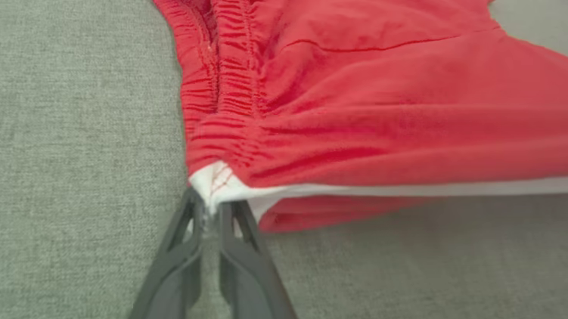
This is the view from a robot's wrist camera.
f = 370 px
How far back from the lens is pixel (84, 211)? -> 119 mm
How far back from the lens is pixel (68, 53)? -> 163 mm
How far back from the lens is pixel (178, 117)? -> 158 mm
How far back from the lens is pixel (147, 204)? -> 129 mm
